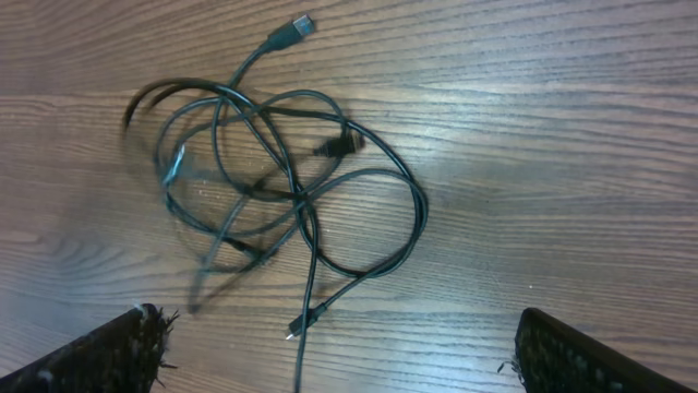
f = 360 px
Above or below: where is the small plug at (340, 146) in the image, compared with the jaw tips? above
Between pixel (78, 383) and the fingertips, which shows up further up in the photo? the fingertips
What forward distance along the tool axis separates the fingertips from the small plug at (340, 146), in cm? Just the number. 20.3
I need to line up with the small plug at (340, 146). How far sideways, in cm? left 0.6
